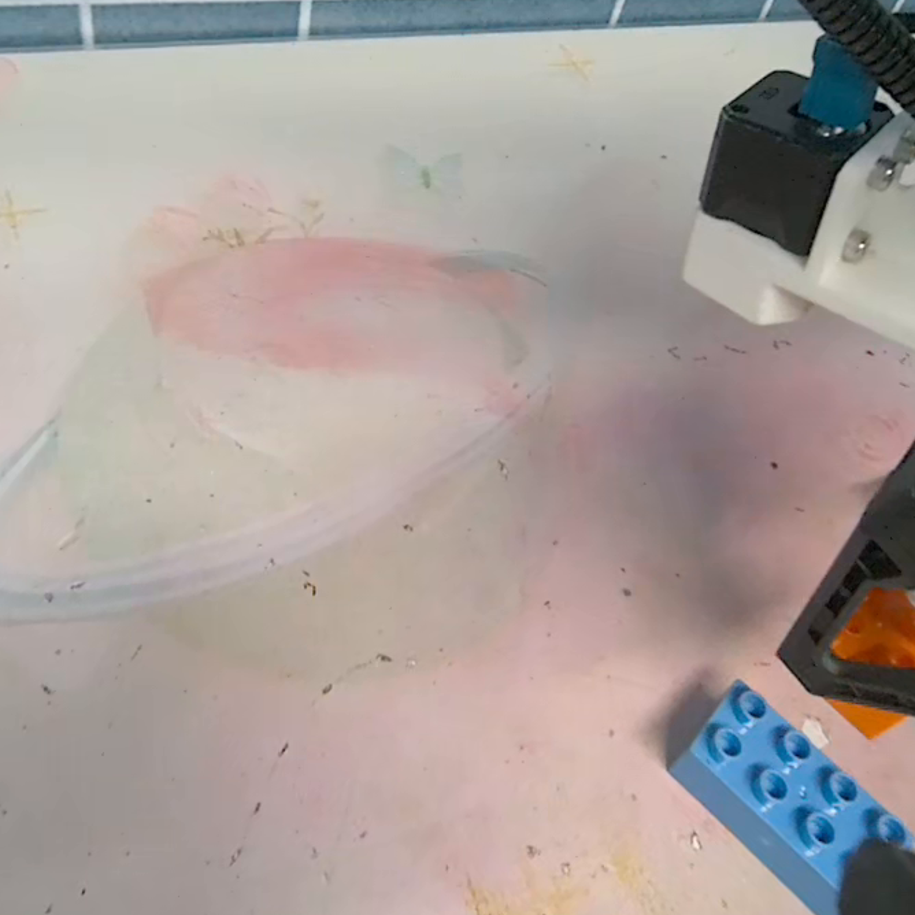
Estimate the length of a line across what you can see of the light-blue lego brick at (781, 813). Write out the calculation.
Physical size ≈ 3.4 cm
Edge pixels: (749, 850), (829, 761)
Apparent size = √((829 - 749)² + (850 - 761)²) = 120 px
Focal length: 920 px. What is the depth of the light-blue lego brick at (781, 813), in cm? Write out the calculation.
Distance from the camera = focal length × physical size / apparent size = 920 × 3.4 / 120 = 26.1 cm
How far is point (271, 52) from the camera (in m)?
0.49
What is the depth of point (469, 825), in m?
0.27
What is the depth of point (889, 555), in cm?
21.1
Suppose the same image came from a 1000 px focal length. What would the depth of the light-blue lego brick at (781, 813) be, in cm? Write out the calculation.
Distance from the camera = focal length × physical size / apparent size = 1000 × 3.4 / 120 = 28.3 cm
